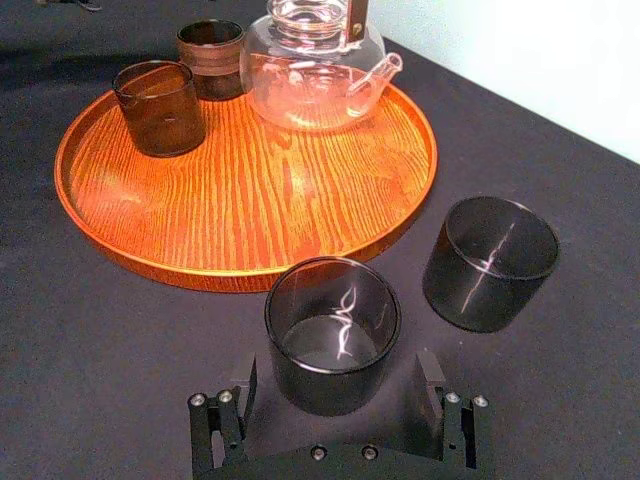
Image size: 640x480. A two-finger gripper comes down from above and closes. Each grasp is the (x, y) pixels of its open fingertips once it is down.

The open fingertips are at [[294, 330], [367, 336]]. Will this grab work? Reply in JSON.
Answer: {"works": false, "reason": "misses"}

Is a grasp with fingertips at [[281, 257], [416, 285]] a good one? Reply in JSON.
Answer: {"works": false, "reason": "slips"}

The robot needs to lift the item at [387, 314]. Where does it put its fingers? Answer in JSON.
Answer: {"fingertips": [[251, 325], [412, 340]]}

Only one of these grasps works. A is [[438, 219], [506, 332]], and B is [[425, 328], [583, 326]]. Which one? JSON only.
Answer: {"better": "A", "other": "slips"}

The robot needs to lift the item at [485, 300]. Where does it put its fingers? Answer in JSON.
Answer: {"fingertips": [[421, 236], [555, 300]]}

